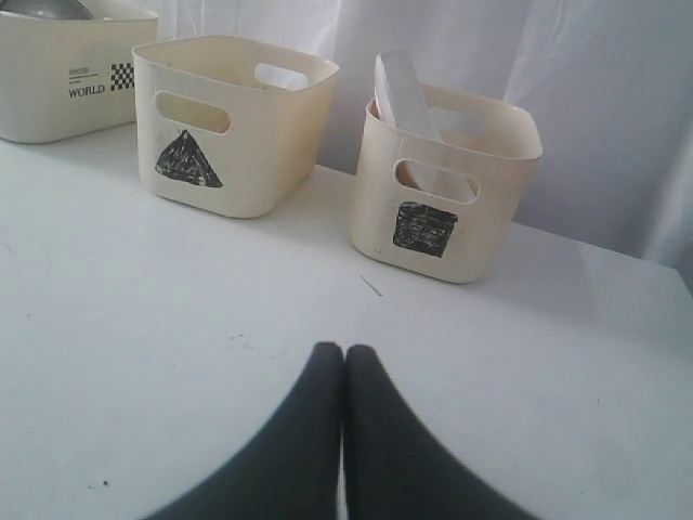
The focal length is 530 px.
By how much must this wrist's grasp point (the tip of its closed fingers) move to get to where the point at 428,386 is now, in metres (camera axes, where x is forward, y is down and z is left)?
(0.274, 0.080, -0.062)

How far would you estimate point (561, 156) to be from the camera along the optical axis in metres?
0.739

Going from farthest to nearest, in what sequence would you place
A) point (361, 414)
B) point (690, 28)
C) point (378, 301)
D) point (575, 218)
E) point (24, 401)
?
point (575, 218) → point (690, 28) → point (378, 301) → point (24, 401) → point (361, 414)

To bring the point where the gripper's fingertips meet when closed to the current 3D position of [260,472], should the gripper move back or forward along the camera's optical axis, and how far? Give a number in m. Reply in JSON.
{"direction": "back", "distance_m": 0.051}

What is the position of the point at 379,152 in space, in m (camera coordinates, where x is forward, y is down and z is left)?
(0.493, -0.076, -0.032)

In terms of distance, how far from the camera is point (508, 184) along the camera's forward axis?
478mm

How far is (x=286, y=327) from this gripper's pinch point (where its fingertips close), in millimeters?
314

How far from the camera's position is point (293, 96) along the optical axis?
531mm

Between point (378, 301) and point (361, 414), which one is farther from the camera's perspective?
point (378, 301)

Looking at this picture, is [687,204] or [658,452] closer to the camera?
[658,452]

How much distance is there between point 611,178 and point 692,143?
0.331ft

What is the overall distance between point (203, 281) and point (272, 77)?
374mm

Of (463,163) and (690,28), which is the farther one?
(690,28)

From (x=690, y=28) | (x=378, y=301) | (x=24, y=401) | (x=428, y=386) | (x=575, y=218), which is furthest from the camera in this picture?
(x=575, y=218)

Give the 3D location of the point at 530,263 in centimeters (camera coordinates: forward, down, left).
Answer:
(60.2, 3.3, -20.8)

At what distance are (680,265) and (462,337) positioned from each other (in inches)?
17.67

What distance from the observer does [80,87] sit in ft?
2.146

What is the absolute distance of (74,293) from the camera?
422 millimetres

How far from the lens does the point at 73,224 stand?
0.510m

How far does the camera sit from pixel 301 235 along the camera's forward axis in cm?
56.9

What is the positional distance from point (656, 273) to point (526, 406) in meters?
0.345

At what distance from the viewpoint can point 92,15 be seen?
2.476 ft

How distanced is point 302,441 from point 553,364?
416 millimetres

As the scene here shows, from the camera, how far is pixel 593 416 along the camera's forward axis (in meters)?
0.397

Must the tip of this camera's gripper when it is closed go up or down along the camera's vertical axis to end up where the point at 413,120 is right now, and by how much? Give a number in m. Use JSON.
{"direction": "up", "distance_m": 0.141}

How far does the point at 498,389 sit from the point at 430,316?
0.091 metres

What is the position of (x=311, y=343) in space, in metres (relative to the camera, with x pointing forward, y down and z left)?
(0.414, 0.085, 0.026)
